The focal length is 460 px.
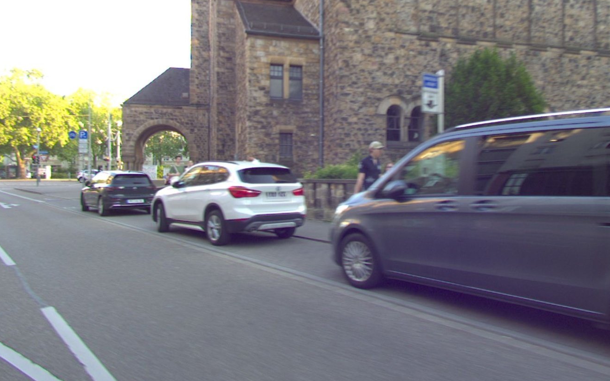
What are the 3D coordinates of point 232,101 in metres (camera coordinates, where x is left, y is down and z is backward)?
(3.93, -4.70, -25.13)

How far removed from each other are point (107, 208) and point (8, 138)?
80.8 m

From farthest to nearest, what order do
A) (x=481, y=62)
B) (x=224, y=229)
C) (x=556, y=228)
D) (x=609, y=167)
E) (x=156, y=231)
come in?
(x=481, y=62) → (x=156, y=231) → (x=224, y=229) → (x=556, y=228) → (x=609, y=167)

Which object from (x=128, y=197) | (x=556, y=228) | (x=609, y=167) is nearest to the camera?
(x=609, y=167)

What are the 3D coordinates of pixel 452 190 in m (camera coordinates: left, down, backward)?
(-1.45, 0.00, -4.49)

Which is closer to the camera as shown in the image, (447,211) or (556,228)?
(556,228)

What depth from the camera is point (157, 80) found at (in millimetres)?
41838

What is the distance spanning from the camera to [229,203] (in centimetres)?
854

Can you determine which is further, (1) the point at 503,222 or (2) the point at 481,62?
(2) the point at 481,62

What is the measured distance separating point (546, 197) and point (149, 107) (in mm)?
39353

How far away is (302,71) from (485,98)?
762 centimetres

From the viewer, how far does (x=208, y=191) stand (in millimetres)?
9139

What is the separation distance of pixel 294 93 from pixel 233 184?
11.5m

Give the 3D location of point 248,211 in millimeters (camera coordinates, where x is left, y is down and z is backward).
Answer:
(1014, 360, -8469)

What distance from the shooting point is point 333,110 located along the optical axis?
17.8 m

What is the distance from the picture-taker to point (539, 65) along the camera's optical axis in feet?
62.8

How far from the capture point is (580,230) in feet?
11.5

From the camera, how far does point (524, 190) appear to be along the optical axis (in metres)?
3.94

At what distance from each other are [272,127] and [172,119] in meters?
23.4

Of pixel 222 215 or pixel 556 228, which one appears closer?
pixel 556 228

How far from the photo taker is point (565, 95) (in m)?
19.5

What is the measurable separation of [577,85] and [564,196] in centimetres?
1934

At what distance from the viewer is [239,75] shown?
22886 millimetres
